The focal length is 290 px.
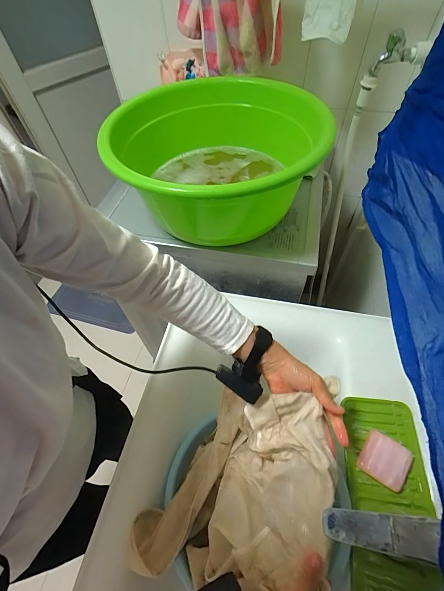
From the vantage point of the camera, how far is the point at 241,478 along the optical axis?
0.47 metres

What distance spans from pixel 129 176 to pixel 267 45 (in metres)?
0.50

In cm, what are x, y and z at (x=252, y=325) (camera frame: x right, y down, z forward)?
(4.4, 4.4, 42.3)

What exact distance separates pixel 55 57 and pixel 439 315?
153.5cm

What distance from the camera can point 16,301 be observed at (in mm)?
245

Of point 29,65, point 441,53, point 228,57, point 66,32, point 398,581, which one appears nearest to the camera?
point 441,53

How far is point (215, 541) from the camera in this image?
1.361 ft

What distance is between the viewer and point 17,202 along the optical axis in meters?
0.22

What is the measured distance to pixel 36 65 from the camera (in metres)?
1.16

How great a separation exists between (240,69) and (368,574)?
100.6 centimetres

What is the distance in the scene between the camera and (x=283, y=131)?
0.69 m

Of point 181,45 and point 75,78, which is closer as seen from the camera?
point 181,45

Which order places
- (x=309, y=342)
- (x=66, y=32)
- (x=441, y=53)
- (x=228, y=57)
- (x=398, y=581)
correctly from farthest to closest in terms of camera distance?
(x=66, y=32)
(x=228, y=57)
(x=309, y=342)
(x=398, y=581)
(x=441, y=53)

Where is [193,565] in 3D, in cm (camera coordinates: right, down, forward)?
(-4.1, 39.1, 41.4)

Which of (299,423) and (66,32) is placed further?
(66,32)

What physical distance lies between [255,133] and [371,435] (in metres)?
0.74

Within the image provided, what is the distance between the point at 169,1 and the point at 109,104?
0.55m

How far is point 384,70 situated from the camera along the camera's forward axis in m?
0.65

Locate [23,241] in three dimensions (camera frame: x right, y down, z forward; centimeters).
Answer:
(-16.7, -4.6, 24.2)

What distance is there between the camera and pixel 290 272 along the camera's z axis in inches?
24.68

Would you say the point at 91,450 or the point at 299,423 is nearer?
the point at 299,423

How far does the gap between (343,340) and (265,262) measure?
0.23 m

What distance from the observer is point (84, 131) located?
1.26 m
